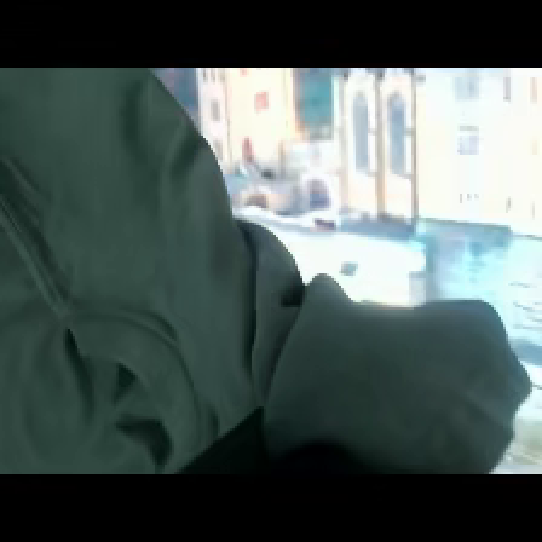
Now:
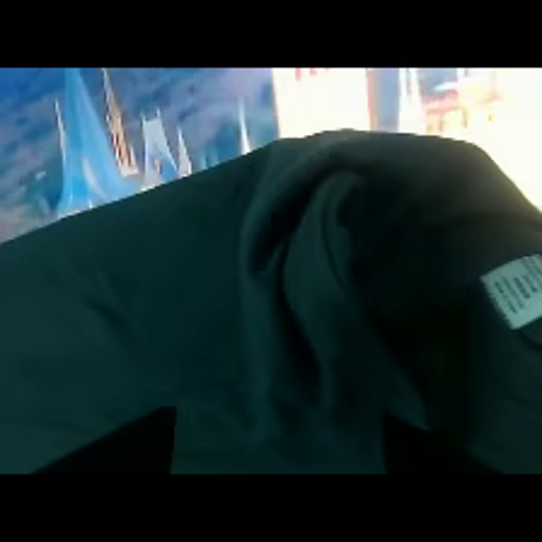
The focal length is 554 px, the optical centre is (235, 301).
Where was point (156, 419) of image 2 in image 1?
on the gripper
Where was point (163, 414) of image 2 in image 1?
on the gripper
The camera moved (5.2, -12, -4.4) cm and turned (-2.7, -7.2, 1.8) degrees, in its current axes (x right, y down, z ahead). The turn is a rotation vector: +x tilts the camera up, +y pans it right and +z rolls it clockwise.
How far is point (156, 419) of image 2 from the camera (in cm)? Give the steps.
In image 1: it moves with the camera, so can't triangulate
Depth by eye ≈ 14.7 cm
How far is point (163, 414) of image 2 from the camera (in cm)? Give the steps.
In image 1: it moves with the camera, so can't triangulate
Depth by eye ≈ 15.3 cm
